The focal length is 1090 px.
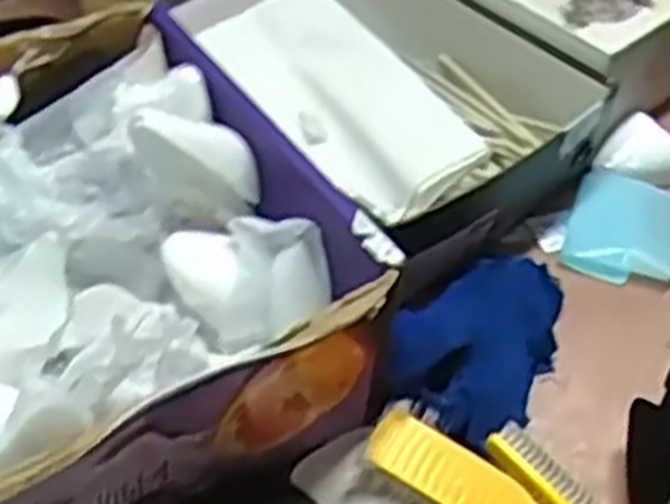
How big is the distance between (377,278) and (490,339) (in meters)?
0.144

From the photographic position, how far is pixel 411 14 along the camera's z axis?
2.997ft

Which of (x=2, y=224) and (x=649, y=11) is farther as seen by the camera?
(x=649, y=11)

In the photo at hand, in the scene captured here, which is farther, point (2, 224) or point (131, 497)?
point (2, 224)

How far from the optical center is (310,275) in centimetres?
64.8

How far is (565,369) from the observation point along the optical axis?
738mm

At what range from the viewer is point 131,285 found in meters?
0.664

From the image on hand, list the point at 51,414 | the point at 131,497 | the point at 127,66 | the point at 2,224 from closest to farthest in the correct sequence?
the point at 51,414 → the point at 131,497 → the point at 2,224 → the point at 127,66

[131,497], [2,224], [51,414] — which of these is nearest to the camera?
[51,414]

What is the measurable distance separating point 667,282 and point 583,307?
6.6cm

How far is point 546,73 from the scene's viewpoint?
33.62 inches

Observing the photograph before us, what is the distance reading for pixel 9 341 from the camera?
570mm

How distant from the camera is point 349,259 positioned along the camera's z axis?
62.0 centimetres

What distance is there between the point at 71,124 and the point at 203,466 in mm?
266

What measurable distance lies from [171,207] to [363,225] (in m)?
0.136

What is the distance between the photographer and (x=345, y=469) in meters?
0.668

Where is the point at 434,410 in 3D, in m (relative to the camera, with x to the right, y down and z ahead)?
(0.061, 0.097, 0.669)

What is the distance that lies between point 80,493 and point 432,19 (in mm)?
517

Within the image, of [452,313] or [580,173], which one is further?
[580,173]

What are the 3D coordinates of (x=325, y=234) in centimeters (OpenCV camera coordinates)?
(-0.5, -1.0, 63.9)

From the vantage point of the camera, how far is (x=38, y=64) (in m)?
0.728

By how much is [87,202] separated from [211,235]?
8.3cm

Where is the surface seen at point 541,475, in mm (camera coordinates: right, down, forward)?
(124, 134, 651)
